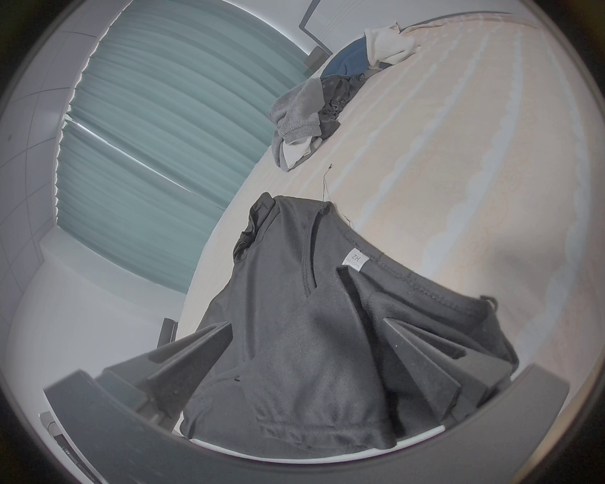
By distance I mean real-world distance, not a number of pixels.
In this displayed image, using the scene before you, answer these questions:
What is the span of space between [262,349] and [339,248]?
144 mm

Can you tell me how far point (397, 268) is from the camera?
104mm

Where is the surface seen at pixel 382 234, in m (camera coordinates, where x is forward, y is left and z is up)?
(0.128, -0.067, 0.006)

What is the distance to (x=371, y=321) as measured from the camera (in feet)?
0.313

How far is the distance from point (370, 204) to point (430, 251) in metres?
0.076

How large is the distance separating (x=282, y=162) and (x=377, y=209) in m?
0.333

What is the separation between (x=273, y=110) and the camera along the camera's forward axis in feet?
1.128

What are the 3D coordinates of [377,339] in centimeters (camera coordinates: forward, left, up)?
(8.6, -4.7, -6.0)

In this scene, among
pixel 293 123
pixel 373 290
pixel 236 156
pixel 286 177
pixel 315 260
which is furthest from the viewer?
pixel 236 156

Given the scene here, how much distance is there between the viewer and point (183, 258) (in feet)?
5.965

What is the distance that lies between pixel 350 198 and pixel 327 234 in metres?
0.050

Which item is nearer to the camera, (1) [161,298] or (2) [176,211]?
(2) [176,211]

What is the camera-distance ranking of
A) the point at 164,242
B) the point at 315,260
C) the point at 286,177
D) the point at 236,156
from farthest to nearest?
the point at 164,242 → the point at 236,156 → the point at 286,177 → the point at 315,260

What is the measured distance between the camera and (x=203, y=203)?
150.6cm

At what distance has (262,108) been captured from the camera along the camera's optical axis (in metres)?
1.153

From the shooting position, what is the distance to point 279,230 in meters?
0.268

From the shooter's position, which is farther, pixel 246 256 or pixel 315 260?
pixel 246 256

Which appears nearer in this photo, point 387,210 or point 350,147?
point 387,210

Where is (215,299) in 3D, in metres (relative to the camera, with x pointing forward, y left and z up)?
(0.375, 0.222, -0.146)

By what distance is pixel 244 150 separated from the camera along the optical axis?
1.326m

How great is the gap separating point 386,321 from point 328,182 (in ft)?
0.648

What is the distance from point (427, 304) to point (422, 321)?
0.010 meters

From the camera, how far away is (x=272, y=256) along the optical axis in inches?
9.76
